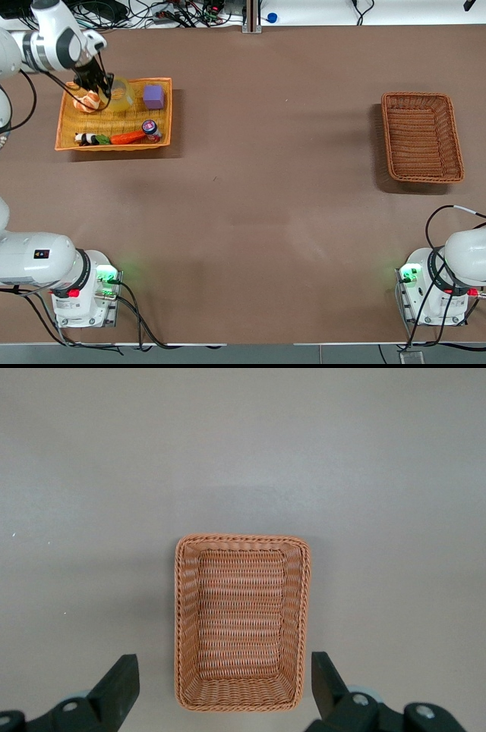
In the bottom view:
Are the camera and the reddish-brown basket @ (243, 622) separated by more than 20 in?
Yes
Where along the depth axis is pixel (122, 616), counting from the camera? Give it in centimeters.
59.5 cm
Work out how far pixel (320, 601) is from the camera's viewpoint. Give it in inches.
23.8 in
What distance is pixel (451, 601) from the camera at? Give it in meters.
0.613 m
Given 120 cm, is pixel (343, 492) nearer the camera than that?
Yes
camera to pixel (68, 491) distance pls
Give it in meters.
0.564 m
